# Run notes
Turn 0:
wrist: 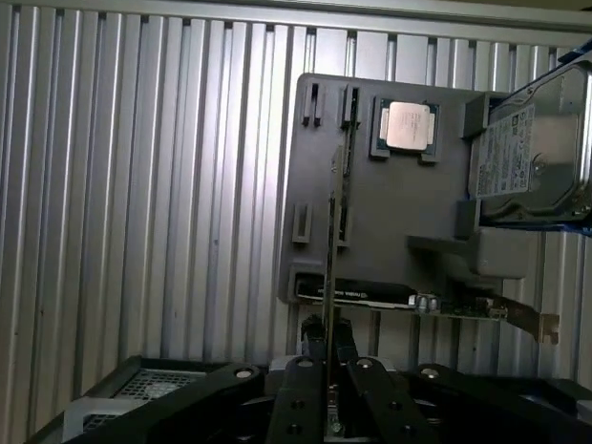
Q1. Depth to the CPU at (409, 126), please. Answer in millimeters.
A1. 338 millimeters.

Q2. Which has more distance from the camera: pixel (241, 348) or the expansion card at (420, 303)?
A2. Pixel (241, 348).

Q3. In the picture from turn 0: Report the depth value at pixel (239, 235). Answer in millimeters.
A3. 355 millimeters.

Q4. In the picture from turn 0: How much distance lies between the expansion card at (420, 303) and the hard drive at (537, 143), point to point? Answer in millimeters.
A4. 138 millimeters.

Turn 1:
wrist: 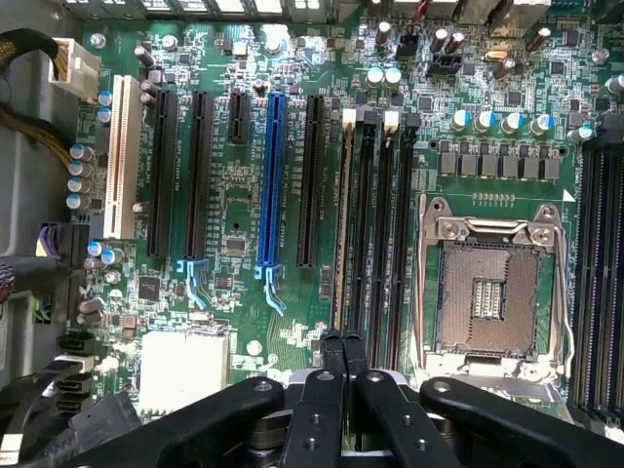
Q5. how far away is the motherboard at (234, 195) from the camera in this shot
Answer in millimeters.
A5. 209 millimeters.

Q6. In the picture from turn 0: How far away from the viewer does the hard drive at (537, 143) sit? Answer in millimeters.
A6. 249 millimeters.

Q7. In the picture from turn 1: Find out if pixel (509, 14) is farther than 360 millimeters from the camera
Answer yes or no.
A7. No.

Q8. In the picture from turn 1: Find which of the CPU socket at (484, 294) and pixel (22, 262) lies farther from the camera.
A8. The CPU socket at (484, 294).

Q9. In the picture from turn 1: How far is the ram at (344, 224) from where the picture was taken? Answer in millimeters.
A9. 203 millimeters.

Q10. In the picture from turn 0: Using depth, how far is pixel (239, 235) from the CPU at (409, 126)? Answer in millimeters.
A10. 185 millimeters.

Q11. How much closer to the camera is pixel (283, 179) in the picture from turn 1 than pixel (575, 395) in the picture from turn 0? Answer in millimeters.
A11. 110 millimeters.

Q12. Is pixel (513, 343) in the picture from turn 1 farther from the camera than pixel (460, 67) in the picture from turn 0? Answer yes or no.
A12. No.

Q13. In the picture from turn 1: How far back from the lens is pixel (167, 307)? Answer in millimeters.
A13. 212 millimeters.

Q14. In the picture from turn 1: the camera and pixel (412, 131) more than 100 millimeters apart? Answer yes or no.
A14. Yes.

